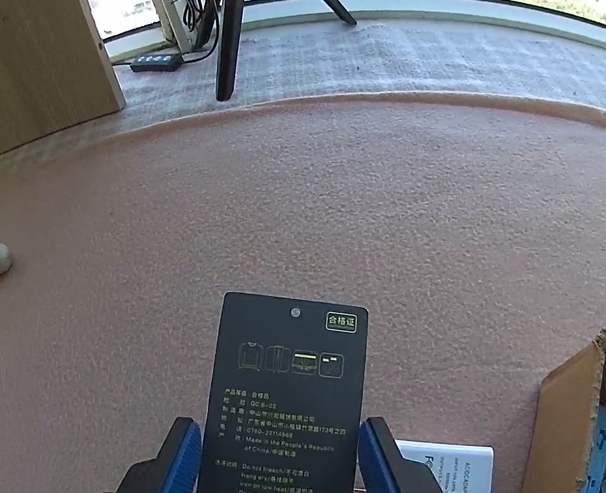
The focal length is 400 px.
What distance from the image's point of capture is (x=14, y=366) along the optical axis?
0.217 meters

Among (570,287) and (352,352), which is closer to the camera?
(352,352)

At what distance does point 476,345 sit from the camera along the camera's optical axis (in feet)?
0.641

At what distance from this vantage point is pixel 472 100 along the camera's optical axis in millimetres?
311

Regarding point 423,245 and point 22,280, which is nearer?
point 423,245

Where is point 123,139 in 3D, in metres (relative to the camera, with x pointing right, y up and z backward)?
(-0.159, 0.103, -0.333)

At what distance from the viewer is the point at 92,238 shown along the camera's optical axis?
0.887 ft

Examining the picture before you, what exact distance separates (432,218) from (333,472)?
17.8 cm

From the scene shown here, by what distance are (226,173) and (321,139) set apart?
0.074 m

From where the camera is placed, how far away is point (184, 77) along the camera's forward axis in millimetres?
390

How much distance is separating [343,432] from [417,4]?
0.489 m

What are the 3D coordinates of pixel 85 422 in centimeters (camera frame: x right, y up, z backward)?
(-12.7, -9.7, -19.1)

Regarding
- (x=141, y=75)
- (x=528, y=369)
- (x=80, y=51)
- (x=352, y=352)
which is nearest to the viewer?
(x=352, y=352)

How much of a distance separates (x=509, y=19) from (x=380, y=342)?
0.460m

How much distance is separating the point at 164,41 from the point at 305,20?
17.0 centimetres

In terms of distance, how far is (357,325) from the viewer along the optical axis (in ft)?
0.419

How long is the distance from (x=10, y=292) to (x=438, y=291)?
1.008ft

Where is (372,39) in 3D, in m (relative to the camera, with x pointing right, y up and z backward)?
(0.075, 0.224, -0.386)

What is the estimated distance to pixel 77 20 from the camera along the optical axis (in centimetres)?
29.4

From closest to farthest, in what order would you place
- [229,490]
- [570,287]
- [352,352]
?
[229,490]
[352,352]
[570,287]

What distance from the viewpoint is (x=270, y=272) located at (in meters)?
0.234

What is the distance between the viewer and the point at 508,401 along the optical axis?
17.6 cm

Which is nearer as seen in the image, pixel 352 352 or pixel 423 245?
pixel 352 352
